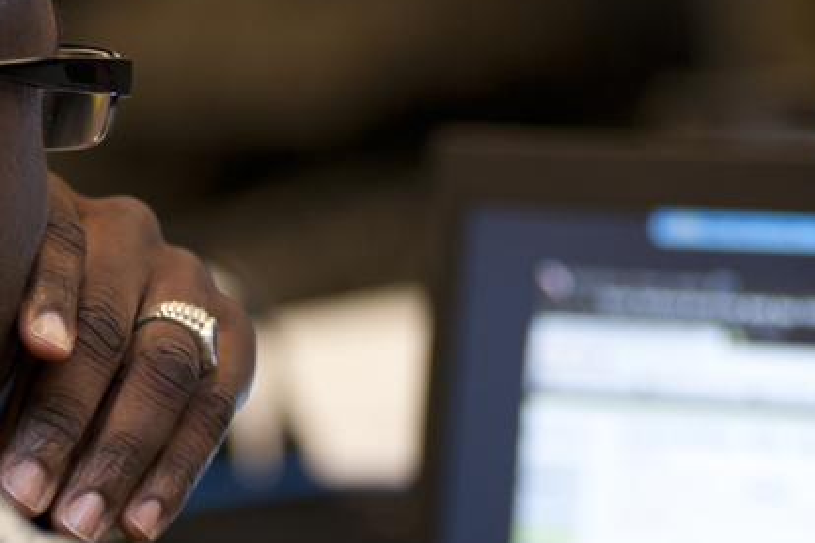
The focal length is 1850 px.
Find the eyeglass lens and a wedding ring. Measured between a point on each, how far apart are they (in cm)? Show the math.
Eyeglass lens: pixel (75, 119), depth ≈ 61.1 cm
Wedding ring: pixel (191, 323), depth ≈ 66.3 cm
Difference in the image plane ≈ 7.6 cm
Depth difference = 66.3 - 61.1 = 5.2 cm
Total distance = sqrt(difference in the image plane^2 + depth difference^2) = sqrt(7.6^2 + 5.2^2) = 9.2 cm
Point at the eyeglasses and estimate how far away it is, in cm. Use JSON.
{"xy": [62, 89], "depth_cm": 55.9}
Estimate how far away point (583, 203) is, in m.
0.742
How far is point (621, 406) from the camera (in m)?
0.736
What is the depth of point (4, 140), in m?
0.549
